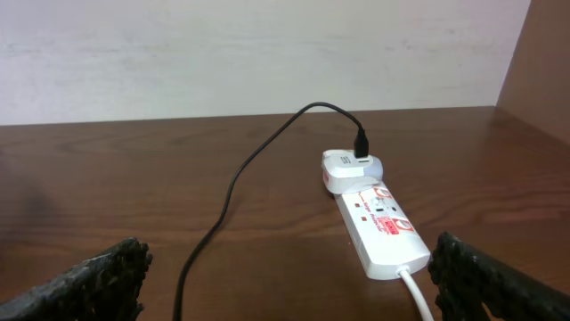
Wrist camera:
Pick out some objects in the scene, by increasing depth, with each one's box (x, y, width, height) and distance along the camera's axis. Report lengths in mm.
- white USB charger: [322, 150, 111, 170], 282 mm
- white power strip: [335, 182, 95, 98], 286 mm
- black USB cable: [173, 103, 196, 218], 350 mm

